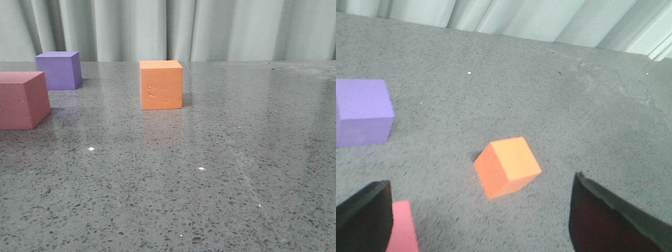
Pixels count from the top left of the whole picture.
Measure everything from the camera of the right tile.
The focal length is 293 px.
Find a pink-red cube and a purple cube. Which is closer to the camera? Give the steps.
Pink-red cube: pixel (402, 242), depth ~ 28.2 cm
Purple cube: pixel (362, 112), depth ~ 34.5 cm
Depths: 28.2 < 34.5
Answer: pink-red cube
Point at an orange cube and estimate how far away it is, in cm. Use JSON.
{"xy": [506, 165], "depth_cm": 38.1}
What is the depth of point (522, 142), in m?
0.418
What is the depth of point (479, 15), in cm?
62.0
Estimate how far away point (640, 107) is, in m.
0.745
